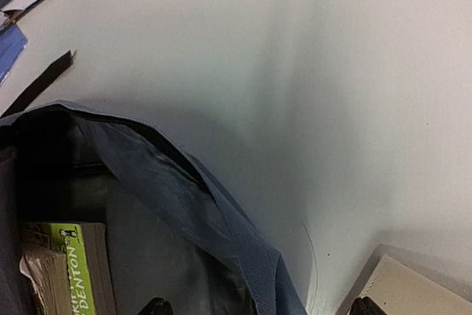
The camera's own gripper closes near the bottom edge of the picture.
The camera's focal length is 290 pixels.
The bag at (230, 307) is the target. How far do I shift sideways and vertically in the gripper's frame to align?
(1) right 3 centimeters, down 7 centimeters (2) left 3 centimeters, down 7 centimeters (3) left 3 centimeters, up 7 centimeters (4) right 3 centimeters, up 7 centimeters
2
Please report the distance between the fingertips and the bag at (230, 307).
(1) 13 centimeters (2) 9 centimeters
2
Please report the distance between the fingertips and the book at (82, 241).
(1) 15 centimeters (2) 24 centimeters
1
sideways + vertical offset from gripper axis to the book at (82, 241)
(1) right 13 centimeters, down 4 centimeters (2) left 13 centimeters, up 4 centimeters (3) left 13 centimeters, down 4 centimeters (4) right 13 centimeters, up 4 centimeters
3
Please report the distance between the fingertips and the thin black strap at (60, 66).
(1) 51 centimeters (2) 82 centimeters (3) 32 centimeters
3
